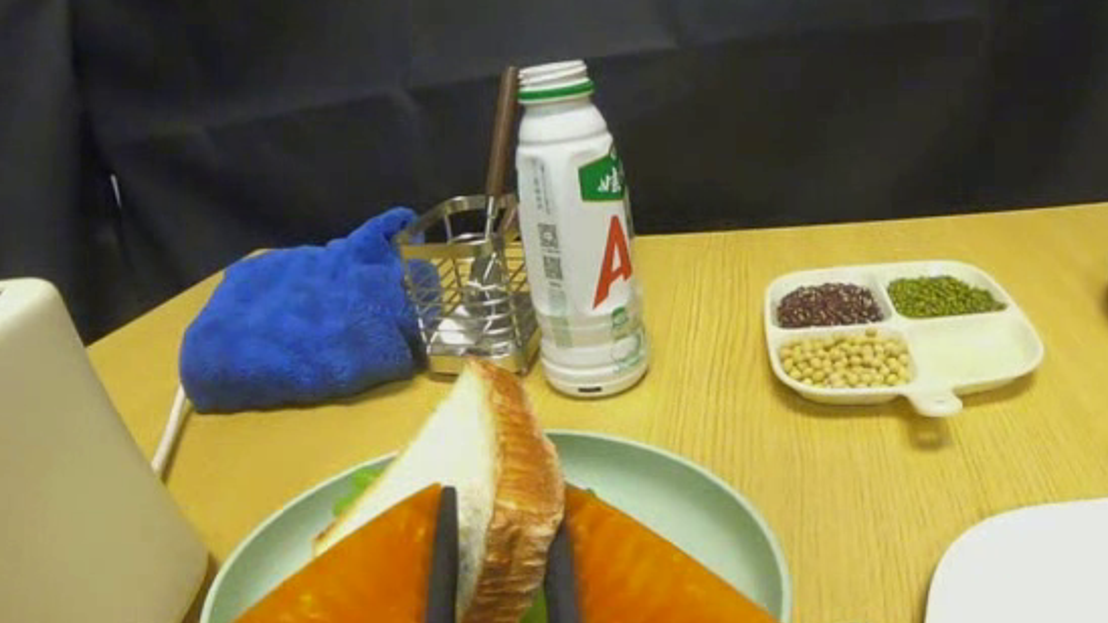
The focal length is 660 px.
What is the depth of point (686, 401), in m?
0.34
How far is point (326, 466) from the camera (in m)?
0.32
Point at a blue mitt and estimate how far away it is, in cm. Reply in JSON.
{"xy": [300, 318], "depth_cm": 39.9}
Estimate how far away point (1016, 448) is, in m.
0.22
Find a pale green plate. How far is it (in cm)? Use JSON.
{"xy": [702, 504], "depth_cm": 22.2}
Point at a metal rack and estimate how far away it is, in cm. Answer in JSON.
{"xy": [464, 286], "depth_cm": 39.9}
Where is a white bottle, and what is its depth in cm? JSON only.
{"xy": [585, 231], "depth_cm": 33.9}
